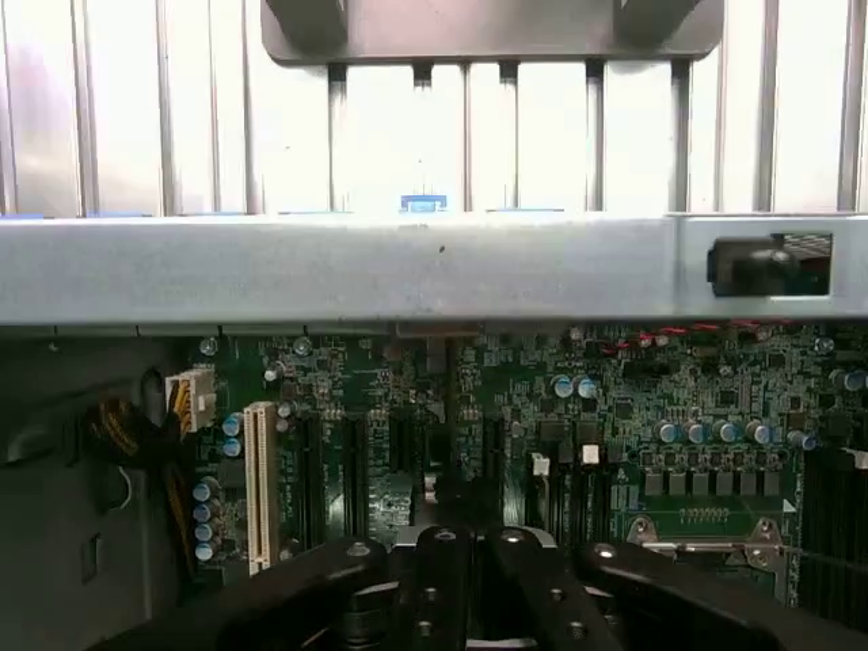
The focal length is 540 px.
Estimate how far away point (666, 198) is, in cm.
24.8
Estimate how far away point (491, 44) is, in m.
0.242
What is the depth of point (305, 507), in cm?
24.1
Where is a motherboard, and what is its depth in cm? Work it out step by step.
Pixel: (661, 437)
Endpoints: (197, 445), (804, 463)
Size in the image = √((804 - 197)² + (463 - 445)²) = 607 px
Real size ≈ 27.3 cm
Depth = focal length × real size / size in the image = 540 × 27.3 / 607 = 24.3 cm
